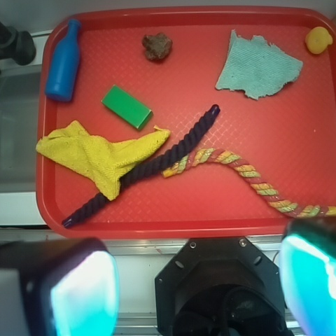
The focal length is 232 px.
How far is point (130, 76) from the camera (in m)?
0.312
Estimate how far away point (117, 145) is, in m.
0.294
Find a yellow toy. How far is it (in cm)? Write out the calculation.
Location: (319, 40)
Edges: (307, 49), (327, 30)
Size in the image = sqrt((327 - 307)^2 + (49 - 30)^2) = 28 px
Real size: about 3.7 cm
Depth = focal length * real size / size in the image = 232 * 3.7 / 28 = 30.7 cm
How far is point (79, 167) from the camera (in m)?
0.290
